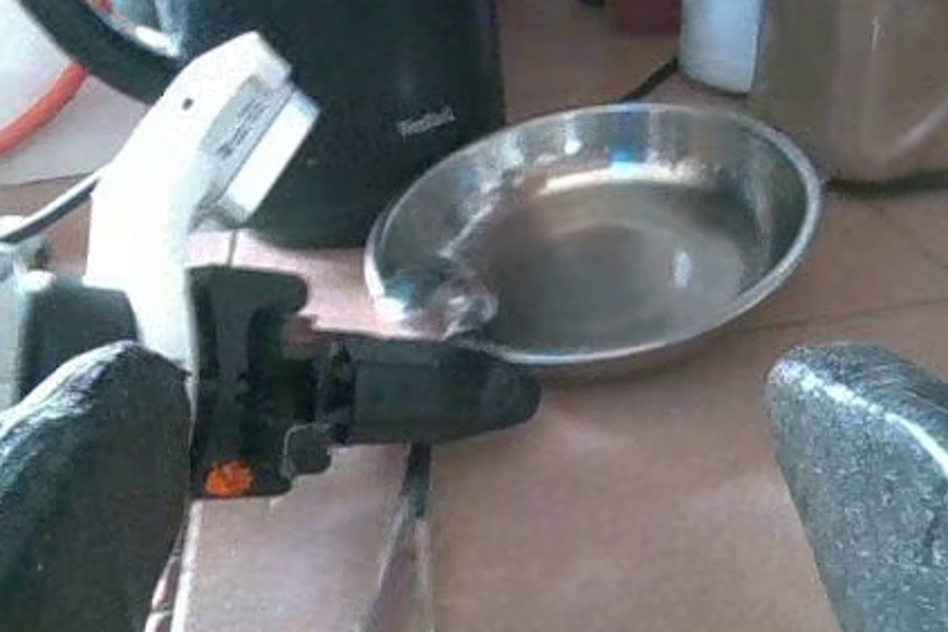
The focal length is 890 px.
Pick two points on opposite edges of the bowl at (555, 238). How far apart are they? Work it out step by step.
Real size ≈ 16.0 cm
Opposite edges: (368, 238), (814, 238)
Size in pixels = 814 − 368 = 446 px
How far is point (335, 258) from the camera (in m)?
0.41
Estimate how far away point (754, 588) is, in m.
0.23
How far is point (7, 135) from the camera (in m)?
0.61
